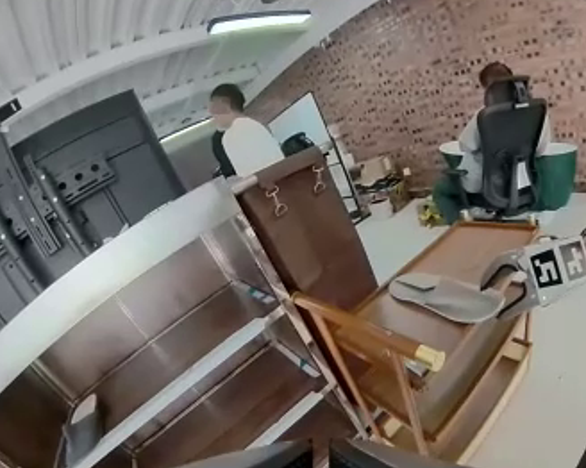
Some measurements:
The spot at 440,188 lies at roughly 201.2 cm from the camera.
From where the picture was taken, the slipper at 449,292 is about 53.2 cm away.
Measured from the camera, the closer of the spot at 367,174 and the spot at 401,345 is the spot at 401,345.
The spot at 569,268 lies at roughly 26.6 cm from the camera.
